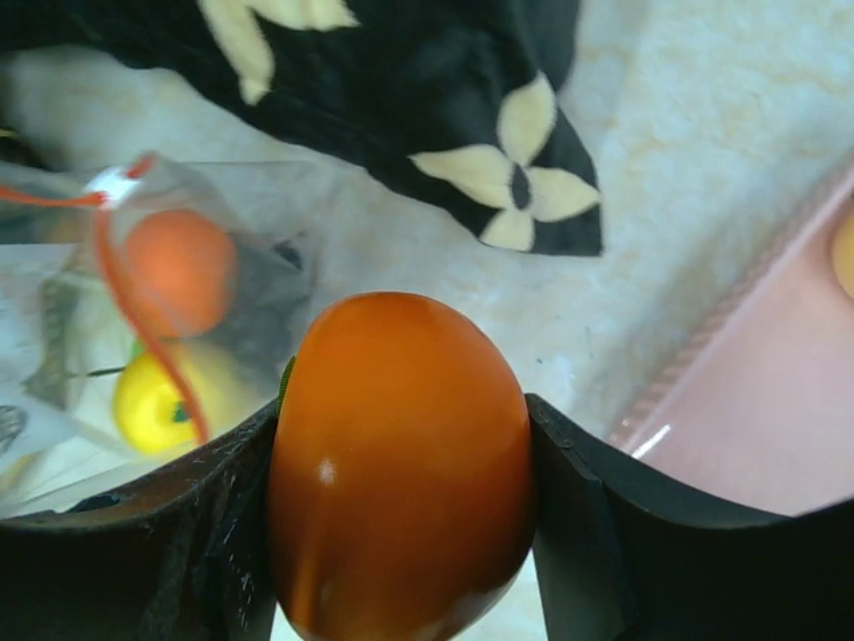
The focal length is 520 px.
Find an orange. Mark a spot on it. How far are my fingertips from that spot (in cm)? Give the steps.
Where the fingertips would meet: at (413, 396), depth ≈ 14.9 cm
Orange: at (402, 488), depth ≈ 9.0 cm
Forward = object depth - fingertip depth = 9.0 - 14.9 = -5.9 cm
Right of the fingertips ≈ -0.1 cm
Down from the fingertips ≈ 0.8 cm
Straight-line distance = √(forward² + right² + down²) = √((-5.9)² + (-0.1)² + 0.8²) = 6.0 cm
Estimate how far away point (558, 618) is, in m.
0.10
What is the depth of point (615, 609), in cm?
6.9
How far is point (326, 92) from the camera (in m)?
0.33
